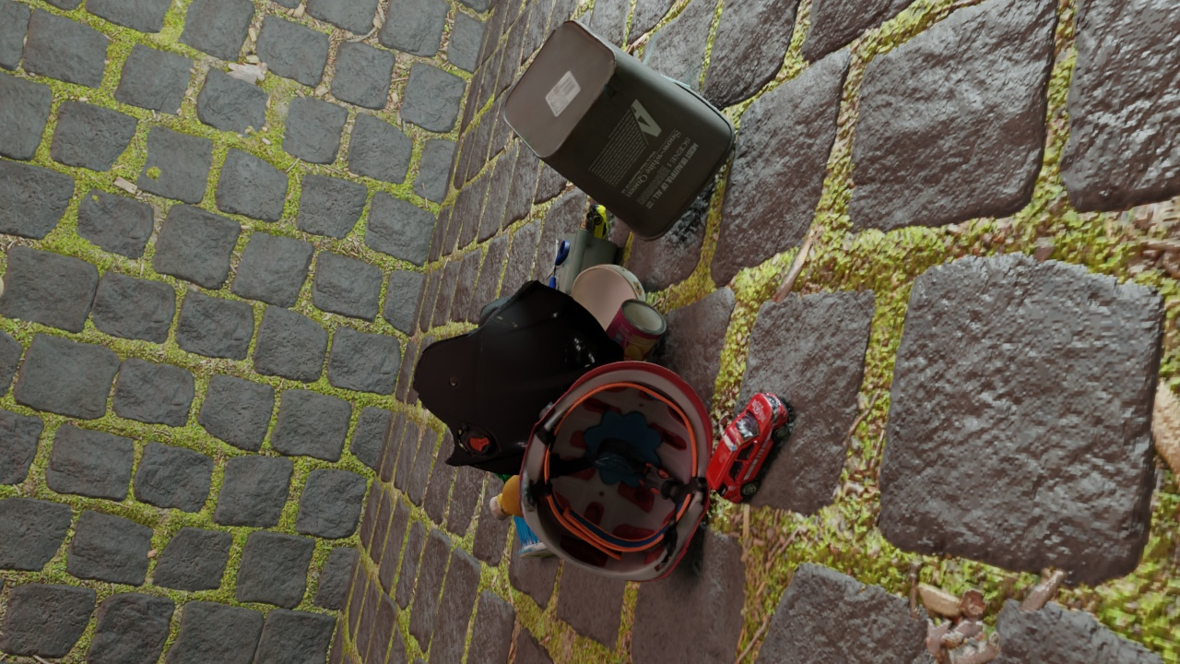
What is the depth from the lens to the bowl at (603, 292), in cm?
122.4
